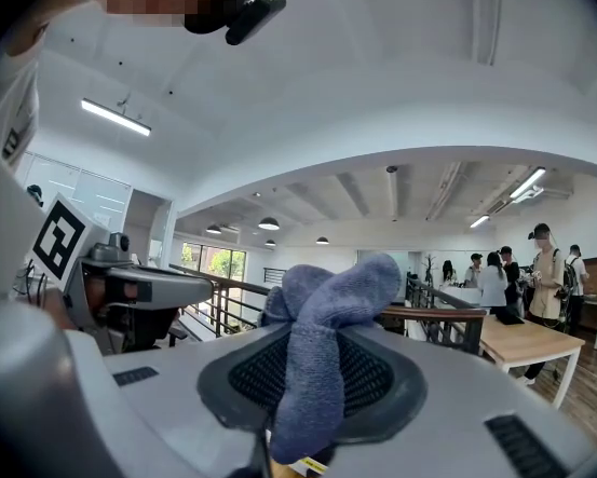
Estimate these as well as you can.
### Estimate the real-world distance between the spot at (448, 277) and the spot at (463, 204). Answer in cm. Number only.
253.6

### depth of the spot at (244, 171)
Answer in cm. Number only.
199.6

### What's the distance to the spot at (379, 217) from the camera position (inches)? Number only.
216.5

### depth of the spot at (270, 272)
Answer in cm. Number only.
724.6

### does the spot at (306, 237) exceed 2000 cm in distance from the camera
No.

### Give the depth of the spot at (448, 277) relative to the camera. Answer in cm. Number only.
264.4

